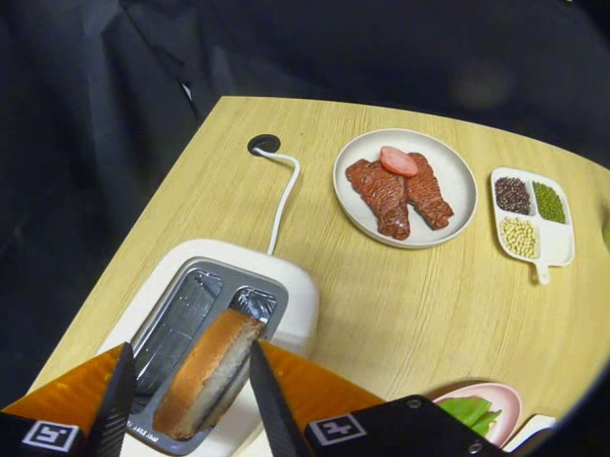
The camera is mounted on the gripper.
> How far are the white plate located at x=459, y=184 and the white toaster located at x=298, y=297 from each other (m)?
0.346 m
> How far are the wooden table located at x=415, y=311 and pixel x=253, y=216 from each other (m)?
0.263 m
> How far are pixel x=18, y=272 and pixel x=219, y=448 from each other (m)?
0.764 m
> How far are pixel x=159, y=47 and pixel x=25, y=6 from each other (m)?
0.385 m
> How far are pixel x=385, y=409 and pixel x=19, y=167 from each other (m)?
0.821 m
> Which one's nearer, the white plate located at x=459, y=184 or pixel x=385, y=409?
Pixel x=385, y=409
